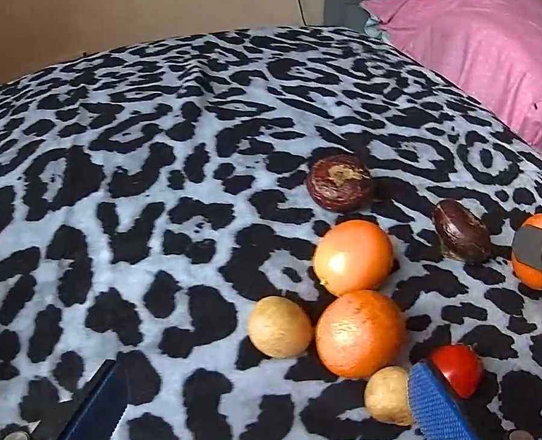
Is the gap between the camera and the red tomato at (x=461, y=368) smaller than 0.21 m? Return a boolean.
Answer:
true
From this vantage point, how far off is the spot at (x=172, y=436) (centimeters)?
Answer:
approximately 13.1 cm
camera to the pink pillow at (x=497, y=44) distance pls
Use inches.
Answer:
approximately 35.9 in
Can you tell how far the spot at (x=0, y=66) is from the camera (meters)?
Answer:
approximately 1.180 m
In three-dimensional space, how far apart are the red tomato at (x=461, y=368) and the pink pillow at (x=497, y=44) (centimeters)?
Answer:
approximately 118.2 cm
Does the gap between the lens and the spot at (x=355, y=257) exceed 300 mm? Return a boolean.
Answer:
false
